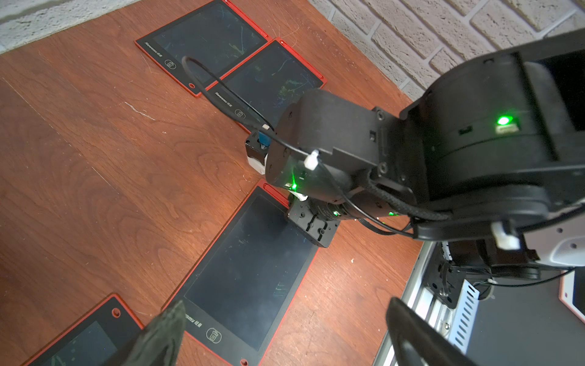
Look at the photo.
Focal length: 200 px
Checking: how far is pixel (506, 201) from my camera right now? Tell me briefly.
About 0.099 metres from the camera.
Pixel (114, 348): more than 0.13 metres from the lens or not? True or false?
True.
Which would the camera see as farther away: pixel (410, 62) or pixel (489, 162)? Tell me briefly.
Farther: pixel (410, 62)
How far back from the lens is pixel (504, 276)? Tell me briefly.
0.323 metres, roughly.
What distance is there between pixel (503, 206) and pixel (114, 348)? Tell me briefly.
Approximately 0.376 metres.
